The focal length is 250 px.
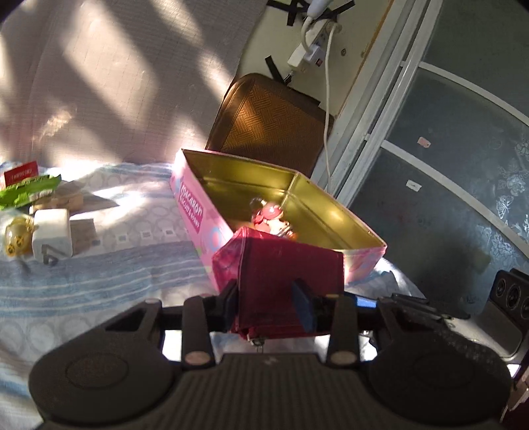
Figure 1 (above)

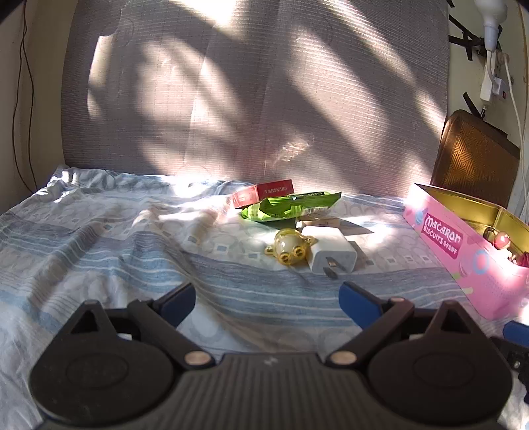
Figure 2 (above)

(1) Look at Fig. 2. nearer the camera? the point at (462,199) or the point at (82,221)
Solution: point at (82,221)
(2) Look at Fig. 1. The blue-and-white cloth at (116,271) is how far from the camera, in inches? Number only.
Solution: 8
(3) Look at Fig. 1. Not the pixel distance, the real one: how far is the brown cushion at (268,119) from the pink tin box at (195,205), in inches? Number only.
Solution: 12
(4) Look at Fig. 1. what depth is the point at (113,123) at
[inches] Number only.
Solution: 13
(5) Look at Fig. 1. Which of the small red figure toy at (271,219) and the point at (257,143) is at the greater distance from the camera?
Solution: point at (257,143)
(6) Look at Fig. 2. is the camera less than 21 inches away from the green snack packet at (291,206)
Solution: Yes
